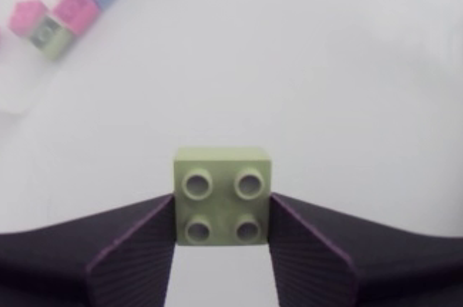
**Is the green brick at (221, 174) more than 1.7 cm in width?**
yes

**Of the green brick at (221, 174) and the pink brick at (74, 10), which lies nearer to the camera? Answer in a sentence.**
The green brick is nearer.

